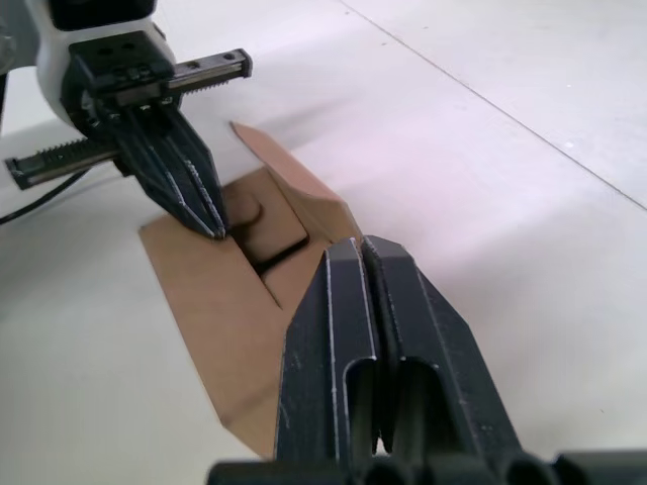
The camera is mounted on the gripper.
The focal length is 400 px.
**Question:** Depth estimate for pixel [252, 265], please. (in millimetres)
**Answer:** ~152 millimetres

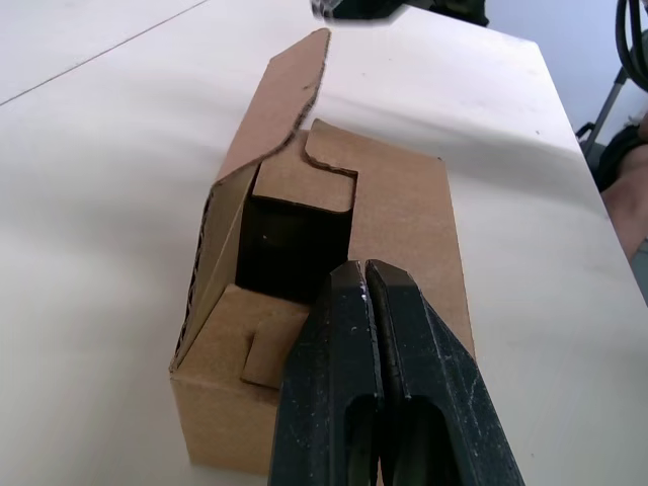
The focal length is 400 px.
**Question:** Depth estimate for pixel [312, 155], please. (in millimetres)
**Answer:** ~130 millimetres

